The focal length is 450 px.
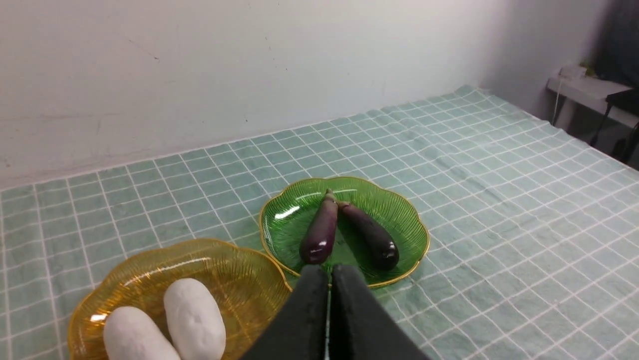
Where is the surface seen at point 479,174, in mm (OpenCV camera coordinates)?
(303, -23, 867)

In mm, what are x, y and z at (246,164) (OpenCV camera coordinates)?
(-140, -40, 838)

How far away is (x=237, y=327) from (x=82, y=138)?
44.7 cm

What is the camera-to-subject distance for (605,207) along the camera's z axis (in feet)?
2.649

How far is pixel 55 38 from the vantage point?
0.659 meters

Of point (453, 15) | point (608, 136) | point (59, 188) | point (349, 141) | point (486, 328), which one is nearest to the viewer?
point (486, 328)

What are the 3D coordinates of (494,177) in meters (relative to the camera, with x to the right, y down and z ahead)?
(0.330, -0.017, 0.861)

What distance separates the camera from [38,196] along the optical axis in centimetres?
72.5

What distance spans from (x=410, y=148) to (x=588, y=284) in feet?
1.331

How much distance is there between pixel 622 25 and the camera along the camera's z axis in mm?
1331

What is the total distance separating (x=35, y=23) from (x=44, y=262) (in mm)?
335

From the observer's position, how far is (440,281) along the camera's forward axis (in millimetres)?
633

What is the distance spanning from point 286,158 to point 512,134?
518 mm

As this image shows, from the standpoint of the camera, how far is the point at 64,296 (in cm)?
57.1

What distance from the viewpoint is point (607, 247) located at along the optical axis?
71.9 cm

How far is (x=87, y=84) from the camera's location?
718 mm

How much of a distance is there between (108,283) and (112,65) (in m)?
0.363

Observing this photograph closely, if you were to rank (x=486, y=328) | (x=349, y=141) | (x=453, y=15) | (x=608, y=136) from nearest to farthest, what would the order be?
(x=486, y=328), (x=349, y=141), (x=453, y=15), (x=608, y=136)

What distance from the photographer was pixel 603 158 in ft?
3.113

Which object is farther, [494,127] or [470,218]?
[494,127]

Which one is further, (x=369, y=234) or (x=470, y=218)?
(x=470, y=218)

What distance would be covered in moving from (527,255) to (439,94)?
57.4cm

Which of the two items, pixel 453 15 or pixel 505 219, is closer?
pixel 505 219
